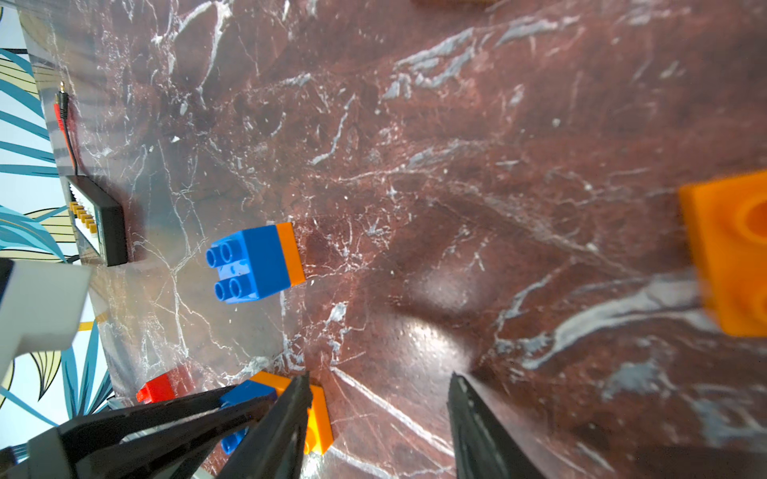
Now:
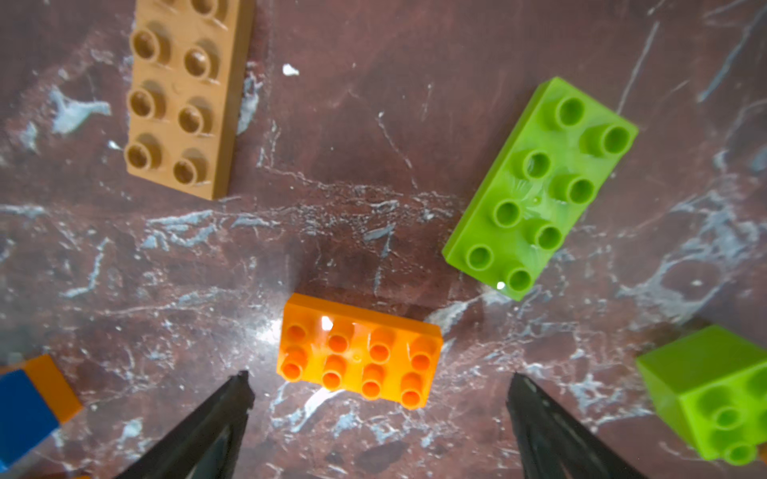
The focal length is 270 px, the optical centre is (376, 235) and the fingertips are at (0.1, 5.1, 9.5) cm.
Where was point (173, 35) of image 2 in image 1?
out of view
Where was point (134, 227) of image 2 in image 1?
[380, 75]
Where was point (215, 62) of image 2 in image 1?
out of view
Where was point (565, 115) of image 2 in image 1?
out of view
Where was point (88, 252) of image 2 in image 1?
[335, 114]
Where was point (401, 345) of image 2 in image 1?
out of view
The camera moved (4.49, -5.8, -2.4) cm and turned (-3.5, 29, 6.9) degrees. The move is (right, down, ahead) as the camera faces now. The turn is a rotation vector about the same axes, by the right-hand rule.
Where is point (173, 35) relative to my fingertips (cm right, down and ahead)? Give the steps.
Match in image 1: out of view, so can't triangulate
Depth ≈ 8.4 cm
Right of the camera ≈ -6.3 cm
Down from the camera ≈ -5.8 cm
From the fingertips = (right, down, depth) − fingertips = (-6.3, -5.8, 8.4) − (0.1, 5.1, 9.5) = (-6.4, -10.9, -1.1) cm
Is that point where the fingertips would close? no
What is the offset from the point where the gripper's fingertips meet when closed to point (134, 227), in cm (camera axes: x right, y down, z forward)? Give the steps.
Match in image 1: (380, 75)
Lens distortion: small
With the camera's turn undone = (380, 75) rotated by (3.5, -29, -6.9) degrees = (202, 34)
Shift in y = 34 − 227 = -193 px
Pixels from centre = 34 − 235 = -201 px
Depth = (focal length × move down − pixels from centre × move ahead) / shift = (270 × (-5.8) − (-201) × (-2.4)) / (-193) = (-1566 − 482.4) / (-193) = -2048.4 / (-193) = 10.6 cm
Right of the camera = (x − centre x) × depth / focal length = (134 − 376) × 10.6 / 270 = -9.5 cm
Down from the camera = (y − centre y) × depth / focal length = (227 − 235) × 10.6 / 270 = -0.3 cm
From the fingertips = (right, down, depth) − fingertips = (-9.5, -0.3, 10.6) − (0.1, 5.1, 9.5) = (-9.6, -5.4, 1.1) cm
Is that point where the fingertips would close? no
